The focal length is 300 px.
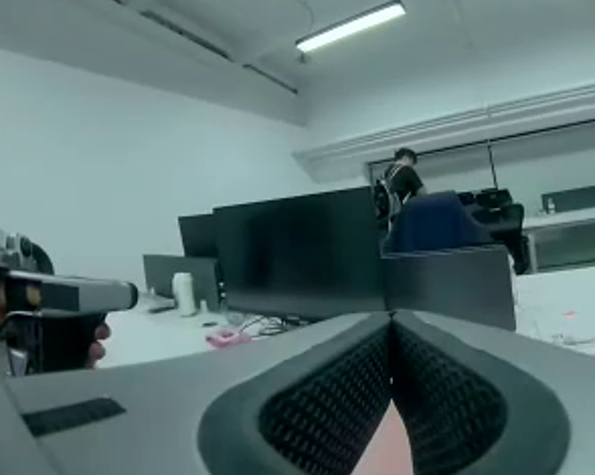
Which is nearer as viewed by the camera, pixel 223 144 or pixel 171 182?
pixel 171 182

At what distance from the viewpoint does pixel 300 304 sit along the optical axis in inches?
36.85

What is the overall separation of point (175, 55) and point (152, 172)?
1.373 metres

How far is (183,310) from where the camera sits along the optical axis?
4.916ft

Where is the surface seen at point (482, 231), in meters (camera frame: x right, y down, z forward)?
(0.860, 0.005, 1.274)

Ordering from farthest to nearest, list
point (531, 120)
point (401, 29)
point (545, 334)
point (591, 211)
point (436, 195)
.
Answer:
1. point (401, 29)
2. point (531, 120)
3. point (591, 211)
4. point (436, 195)
5. point (545, 334)

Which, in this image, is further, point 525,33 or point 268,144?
point 268,144

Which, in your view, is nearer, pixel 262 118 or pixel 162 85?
pixel 162 85

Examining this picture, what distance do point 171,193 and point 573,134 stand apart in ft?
14.905

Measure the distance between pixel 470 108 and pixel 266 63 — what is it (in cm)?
297.7

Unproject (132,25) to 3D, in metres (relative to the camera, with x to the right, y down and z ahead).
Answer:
(-1.838, -1.990, 2.643)

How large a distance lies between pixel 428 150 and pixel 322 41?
6.822 ft

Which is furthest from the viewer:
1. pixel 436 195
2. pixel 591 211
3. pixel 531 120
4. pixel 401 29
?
pixel 401 29

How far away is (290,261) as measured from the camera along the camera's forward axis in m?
0.931

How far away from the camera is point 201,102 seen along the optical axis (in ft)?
10.934

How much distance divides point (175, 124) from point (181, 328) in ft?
7.978

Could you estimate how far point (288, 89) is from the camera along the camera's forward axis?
4504 millimetres

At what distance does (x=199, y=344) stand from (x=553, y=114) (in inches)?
148.73

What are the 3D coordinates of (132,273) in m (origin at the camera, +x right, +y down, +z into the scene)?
(-1.418, 0.347, 2.708)

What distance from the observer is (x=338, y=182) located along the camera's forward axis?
14.897ft

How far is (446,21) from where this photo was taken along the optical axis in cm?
275.3

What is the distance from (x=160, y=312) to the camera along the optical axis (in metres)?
1.607

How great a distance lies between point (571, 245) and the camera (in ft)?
8.649
